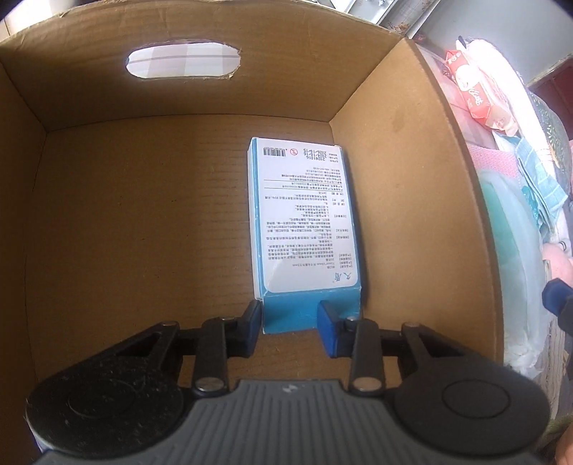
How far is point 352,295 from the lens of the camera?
6.15 inches

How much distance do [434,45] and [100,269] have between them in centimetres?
232.0

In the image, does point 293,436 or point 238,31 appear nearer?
point 293,436

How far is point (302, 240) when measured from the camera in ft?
0.524

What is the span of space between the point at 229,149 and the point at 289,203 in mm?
66

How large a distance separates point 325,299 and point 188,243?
0.307ft

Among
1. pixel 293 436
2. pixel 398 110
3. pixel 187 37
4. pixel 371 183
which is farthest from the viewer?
pixel 371 183

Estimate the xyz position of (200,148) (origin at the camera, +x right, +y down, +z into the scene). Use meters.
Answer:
(-0.065, -0.071, 0.181)

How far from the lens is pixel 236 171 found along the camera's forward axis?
0.608ft

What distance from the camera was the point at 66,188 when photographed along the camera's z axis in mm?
143

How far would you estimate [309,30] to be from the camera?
0.408ft

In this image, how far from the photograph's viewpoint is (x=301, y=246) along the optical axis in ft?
0.520

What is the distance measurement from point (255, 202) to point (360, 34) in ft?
0.429

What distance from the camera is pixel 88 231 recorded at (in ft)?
0.478

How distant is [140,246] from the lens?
0.156m

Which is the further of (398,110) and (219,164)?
(219,164)

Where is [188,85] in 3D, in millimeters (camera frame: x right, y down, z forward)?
(-70, -112, 155)

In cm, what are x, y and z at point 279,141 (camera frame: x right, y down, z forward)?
(-0.7, -7.2, 17.7)

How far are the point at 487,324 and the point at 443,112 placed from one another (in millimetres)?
111

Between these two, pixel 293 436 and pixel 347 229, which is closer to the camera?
pixel 293 436

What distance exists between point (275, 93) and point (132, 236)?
0.144 meters

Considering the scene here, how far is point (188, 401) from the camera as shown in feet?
0.176

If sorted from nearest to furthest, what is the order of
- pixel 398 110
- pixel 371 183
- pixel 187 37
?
pixel 187 37
pixel 398 110
pixel 371 183
